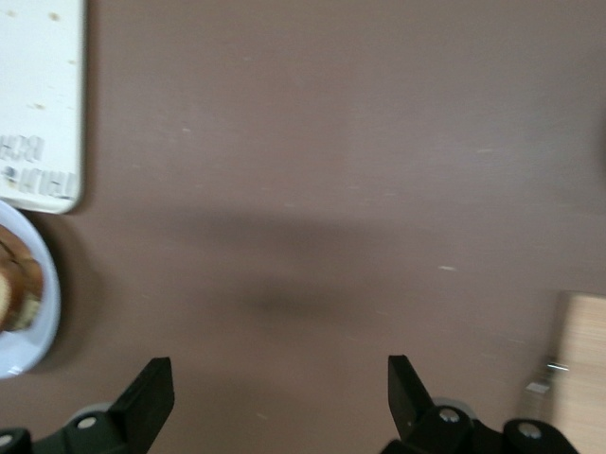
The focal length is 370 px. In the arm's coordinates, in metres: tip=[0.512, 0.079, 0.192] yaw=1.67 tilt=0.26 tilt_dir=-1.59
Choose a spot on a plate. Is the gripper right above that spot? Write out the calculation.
Plate: at (24, 347)
Where the gripper would land: (344, 272)
Offset right in the image ~ -0.365 m
Offset up in the image ~ -0.096 m
Image right, in the arm's axes = (cos(yaw), sin(yaw)) = (cos(1.67), sin(1.67)) = (-0.099, 0.995)
Image up, in the arm's axes = (-sin(yaw), cos(yaw)) = (-0.995, -0.099)
Move = offset right * image right + offset up * image up = -0.365 * (-0.099, 0.995) + (-0.096) * (-0.995, -0.099) = (0.132, -0.354) m
Target = tip + move = (0.512, 0.079) + (0.132, -0.354) = (0.644, -0.275) m
Length of the move = sqrt(0.132**2 + (-0.354)**2) = 0.378 m
Lined up (within 0.02 m)? 0.378 >= 0.02, so no
